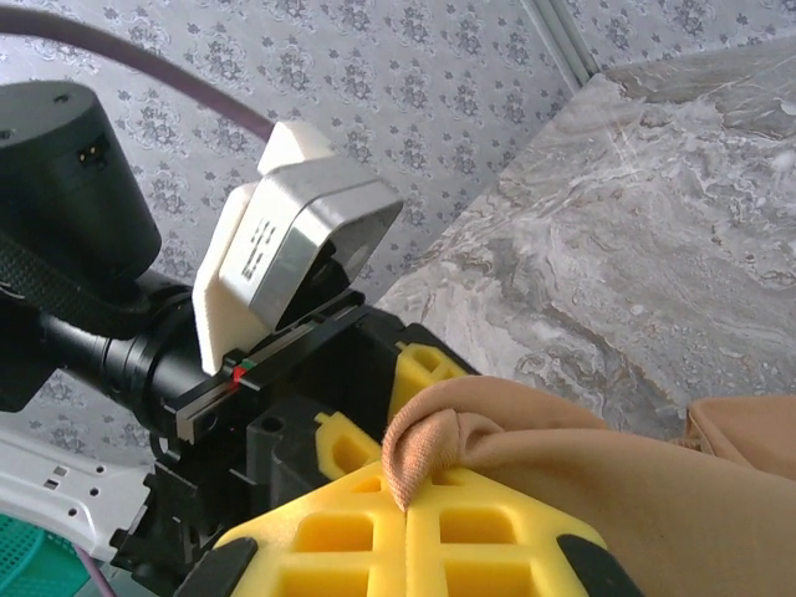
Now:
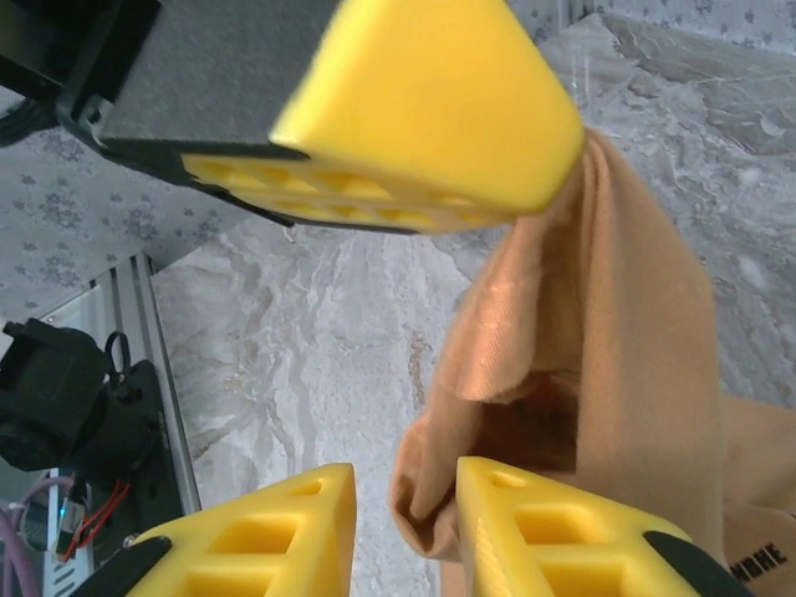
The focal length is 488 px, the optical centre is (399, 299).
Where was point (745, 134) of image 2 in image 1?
[767, 124]
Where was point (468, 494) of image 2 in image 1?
moved
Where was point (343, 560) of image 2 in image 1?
moved
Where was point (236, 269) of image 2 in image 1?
hidden
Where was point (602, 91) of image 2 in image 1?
[617, 136]
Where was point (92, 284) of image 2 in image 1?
hidden
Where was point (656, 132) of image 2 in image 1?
[675, 153]
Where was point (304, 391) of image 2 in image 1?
hidden
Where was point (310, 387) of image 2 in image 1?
hidden
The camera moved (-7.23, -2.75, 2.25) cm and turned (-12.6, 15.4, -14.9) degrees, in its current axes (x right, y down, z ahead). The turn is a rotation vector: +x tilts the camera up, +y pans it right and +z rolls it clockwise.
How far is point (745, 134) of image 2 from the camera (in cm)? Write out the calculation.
Match in image 1: (767, 124)
Lens distortion: small
With the camera's turn undone = (767, 124) rotated by (12.6, -15.4, 14.9) degrees = (654, 113)
Shift in x = 654 - 745 = -91 px
Pixels from centre = 654 - 399 = 255 px
Depth = (focal length * move right - pixels from centre * move ahead) / shift = (488 * (-7.23) - 255 * 2.25) / (-91) = (-3528.24 - 573.75) / (-91) = -4101.99 / (-91) = 45.1 cm
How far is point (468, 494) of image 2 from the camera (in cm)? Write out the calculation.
Match in image 1: it moved, so can't triangulate
Depth by eye ≈ 8.1 cm
